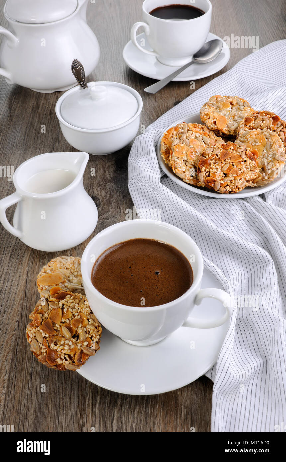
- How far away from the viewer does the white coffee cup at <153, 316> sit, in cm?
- Approximately 48.9 centimetres
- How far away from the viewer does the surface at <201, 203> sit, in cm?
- Approximately 67.9 centimetres
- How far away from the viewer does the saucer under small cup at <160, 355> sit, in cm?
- Approximately 53.1 centimetres
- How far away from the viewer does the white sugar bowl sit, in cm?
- Approximately 68.7 centimetres
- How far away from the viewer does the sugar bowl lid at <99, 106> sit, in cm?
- Approximately 69.1 centimetres
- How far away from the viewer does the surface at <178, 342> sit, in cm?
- Approximately 54.0 centimetres
